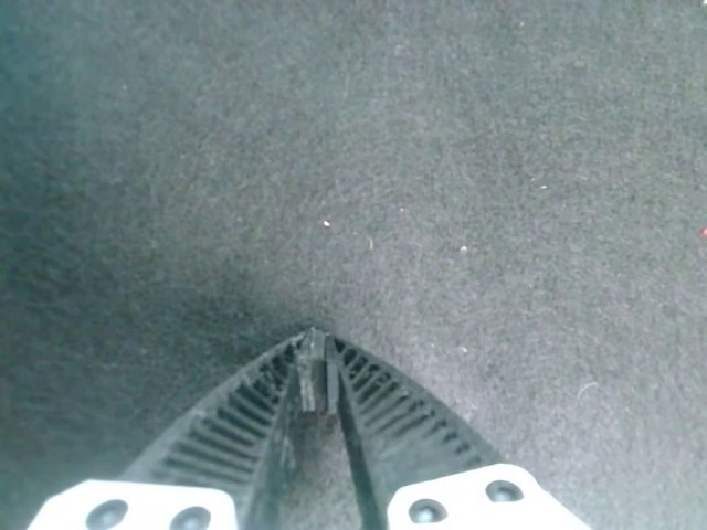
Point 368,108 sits sixteen centimetres from the camera.
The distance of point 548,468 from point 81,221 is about fifteen centimetres.
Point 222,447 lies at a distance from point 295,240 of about seven centimetres.
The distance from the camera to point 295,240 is fourteen centimetres.
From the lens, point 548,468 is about fifteen centimetres away.
